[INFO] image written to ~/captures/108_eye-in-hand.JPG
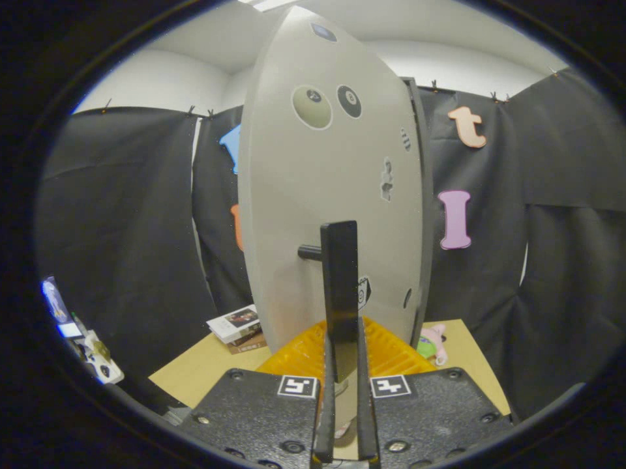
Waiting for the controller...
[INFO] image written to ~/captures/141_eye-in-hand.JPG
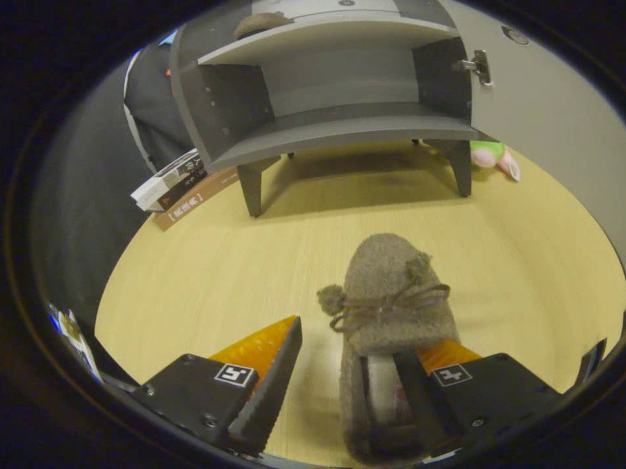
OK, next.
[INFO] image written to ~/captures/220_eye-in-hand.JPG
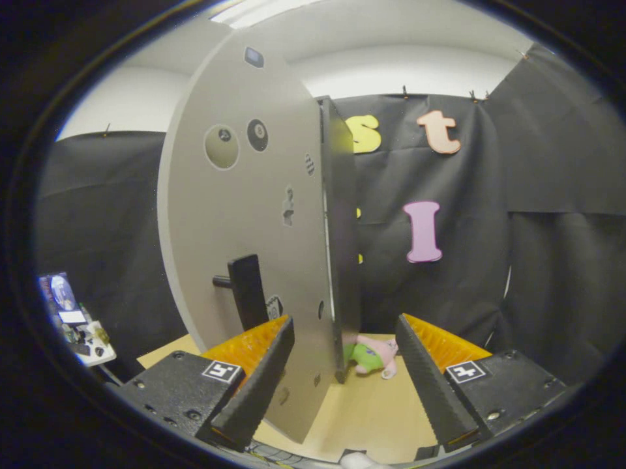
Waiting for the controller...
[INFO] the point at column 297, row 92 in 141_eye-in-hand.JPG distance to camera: 14 inches
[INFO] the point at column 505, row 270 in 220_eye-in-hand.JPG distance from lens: 30 inches
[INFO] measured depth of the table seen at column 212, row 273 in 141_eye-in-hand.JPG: 11 inches
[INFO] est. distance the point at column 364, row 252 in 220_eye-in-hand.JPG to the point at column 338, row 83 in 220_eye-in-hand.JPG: 50 inches
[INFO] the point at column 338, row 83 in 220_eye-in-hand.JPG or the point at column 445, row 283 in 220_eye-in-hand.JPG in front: the point at column 445, row 283 in 220_eye-in-hand.JPG
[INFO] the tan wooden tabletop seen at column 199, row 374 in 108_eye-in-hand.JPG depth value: 20 inches
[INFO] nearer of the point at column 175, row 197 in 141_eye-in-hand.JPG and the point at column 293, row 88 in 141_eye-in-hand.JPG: the point at column 293, row 88 in 141_eye-in-hand.JPG
